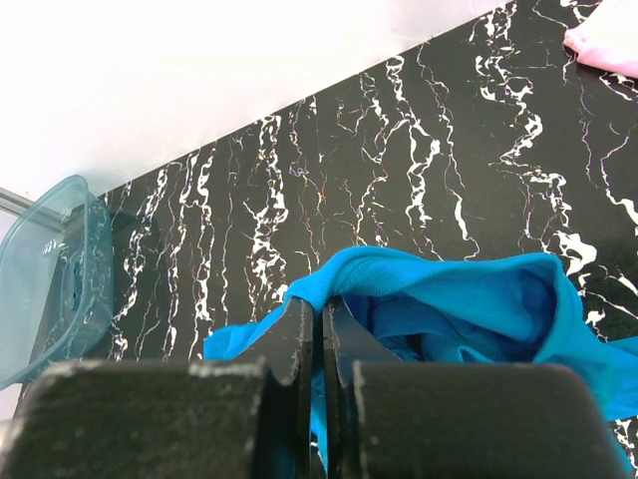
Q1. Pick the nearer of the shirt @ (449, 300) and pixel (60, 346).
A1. The shirt @ (449, 300) sits closer.

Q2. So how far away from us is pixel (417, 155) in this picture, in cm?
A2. Depth: 47.4 cm.

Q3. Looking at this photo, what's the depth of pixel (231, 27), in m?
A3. Roughly 0.503 m from the viewpoint.

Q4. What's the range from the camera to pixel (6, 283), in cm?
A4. 70.0 cm from the camera.

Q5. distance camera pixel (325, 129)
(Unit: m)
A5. That's 0.565 m.

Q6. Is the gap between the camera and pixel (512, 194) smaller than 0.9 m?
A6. Yes.

